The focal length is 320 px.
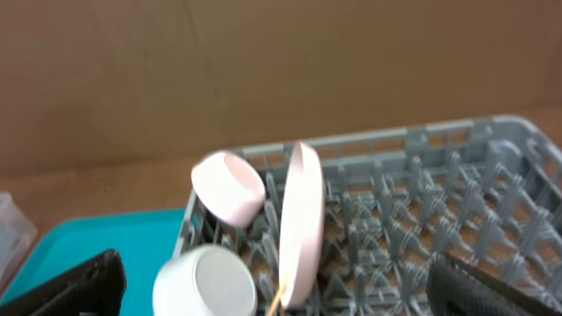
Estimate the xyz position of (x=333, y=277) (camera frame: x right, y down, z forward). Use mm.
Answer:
(67, 153, 410)

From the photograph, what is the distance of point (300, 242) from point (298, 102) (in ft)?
1.254

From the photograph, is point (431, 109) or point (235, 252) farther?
point (431, 109)

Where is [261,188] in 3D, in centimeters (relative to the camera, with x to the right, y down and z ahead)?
(-2.9, 4.6, 48.0)

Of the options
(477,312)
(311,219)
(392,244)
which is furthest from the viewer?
(392,244)

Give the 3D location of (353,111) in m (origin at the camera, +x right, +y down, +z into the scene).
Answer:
(0.143, -0.091, 0.627)

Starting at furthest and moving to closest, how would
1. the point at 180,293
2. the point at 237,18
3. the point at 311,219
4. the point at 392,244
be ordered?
the point at 237,18 → the point at 392,244 → the point at 180,293 → the point at 311,219

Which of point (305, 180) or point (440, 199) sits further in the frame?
point (440, 199)

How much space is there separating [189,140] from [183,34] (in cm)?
23.5

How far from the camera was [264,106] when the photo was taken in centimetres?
62.4

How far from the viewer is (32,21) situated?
519mm

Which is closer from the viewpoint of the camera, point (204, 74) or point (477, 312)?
point (477, 312)

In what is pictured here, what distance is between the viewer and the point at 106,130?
670mm

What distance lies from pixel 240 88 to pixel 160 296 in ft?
1.293

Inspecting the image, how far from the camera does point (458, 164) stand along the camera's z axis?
0.488 meters

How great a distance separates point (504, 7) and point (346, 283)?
483mm

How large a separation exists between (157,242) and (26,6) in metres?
0.445

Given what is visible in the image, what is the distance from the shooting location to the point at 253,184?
0.469 m

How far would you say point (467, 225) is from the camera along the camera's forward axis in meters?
0.441

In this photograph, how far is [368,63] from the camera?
56.1 cm

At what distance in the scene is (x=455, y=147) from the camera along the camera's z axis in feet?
1.571

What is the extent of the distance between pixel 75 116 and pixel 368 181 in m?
0.600

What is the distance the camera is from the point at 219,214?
0.428 metres
